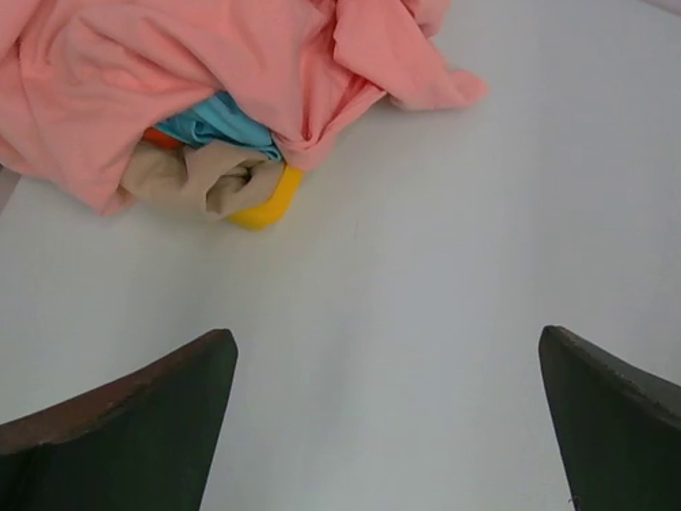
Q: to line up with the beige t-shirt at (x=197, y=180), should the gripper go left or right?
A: Left
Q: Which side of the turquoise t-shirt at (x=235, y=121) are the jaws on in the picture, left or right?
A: Right
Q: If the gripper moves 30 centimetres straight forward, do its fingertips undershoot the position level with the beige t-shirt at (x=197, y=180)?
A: No
